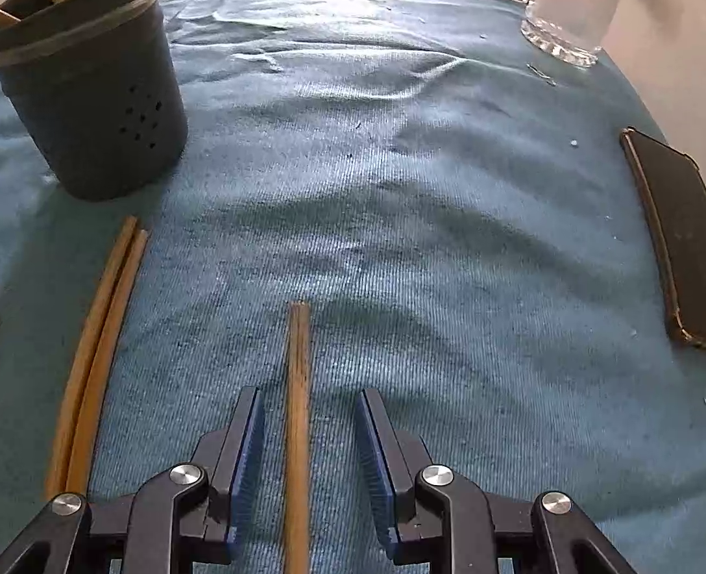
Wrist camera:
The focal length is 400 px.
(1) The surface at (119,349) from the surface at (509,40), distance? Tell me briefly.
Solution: Just about 35.6 cm.
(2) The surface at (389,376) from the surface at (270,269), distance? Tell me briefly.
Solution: Just about 6.0 cm.
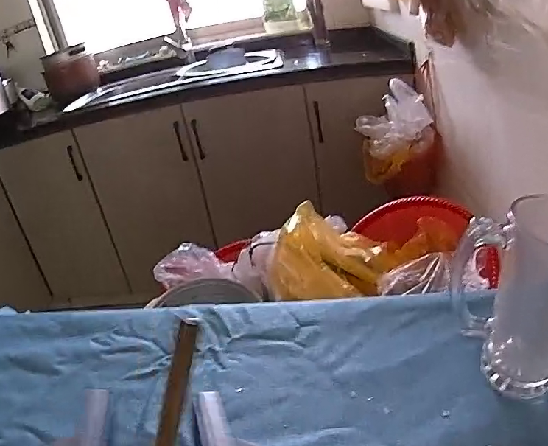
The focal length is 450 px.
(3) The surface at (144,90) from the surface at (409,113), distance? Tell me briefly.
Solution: Just about 82.4 cm.
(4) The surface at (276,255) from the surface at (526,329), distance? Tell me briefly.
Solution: Just about 51.7 cm.
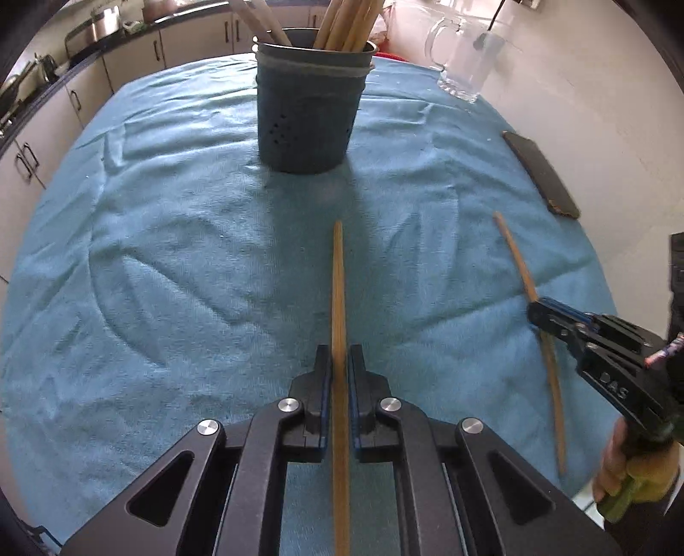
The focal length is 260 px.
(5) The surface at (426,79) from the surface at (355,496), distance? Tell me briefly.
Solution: Just about 55.3 cm.
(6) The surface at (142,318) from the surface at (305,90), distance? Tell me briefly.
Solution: Just about 16.5 cm.
